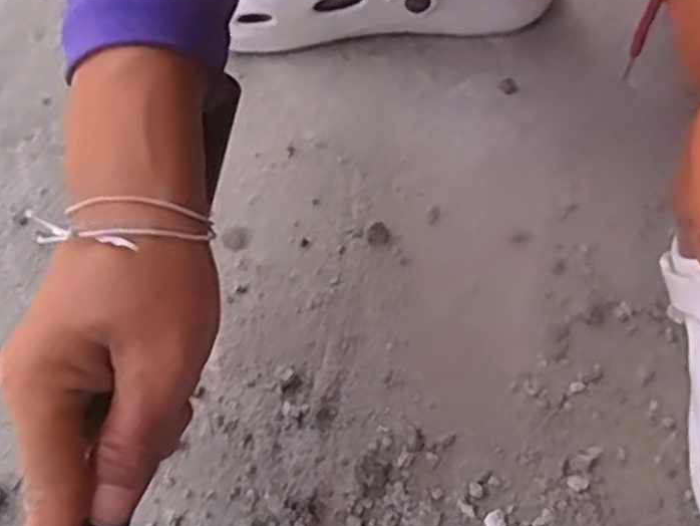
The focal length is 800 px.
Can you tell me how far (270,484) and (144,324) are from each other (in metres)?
0.15

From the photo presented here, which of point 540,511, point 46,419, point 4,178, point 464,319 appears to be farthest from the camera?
point 4,178

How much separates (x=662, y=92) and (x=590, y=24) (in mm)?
75

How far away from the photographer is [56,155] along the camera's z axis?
499mm

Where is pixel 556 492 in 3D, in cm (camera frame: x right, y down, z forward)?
(10.2, 11.4, 37.9)

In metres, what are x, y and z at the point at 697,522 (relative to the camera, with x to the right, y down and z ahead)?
(0.170, 0.126, 0.367)

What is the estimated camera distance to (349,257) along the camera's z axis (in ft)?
1.48

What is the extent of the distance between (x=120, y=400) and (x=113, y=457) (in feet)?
0.07

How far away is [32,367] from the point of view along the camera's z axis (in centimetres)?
26.1

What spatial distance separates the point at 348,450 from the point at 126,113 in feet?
0.63

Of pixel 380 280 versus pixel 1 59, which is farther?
pixel 1 59

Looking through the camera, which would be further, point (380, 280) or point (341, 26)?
point (341, 26)

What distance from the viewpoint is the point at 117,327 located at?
0.870 ft

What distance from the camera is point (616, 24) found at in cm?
54.9

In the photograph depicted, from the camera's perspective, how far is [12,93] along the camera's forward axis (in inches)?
20.62

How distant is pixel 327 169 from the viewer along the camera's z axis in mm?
486

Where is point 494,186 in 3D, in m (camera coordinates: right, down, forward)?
(0.087, -0.044, 0.475)

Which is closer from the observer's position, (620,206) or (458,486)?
(458,486)

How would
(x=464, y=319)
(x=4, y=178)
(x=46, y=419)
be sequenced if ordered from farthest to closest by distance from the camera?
1. (x=4, y=178)
2. (x=464, y=319)
3. (x=46, y=419)

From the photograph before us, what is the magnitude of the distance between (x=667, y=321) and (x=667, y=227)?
0.202 ft

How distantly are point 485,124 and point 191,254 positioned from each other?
272 mm

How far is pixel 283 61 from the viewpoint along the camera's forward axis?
52.9cm

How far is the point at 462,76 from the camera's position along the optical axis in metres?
0.52
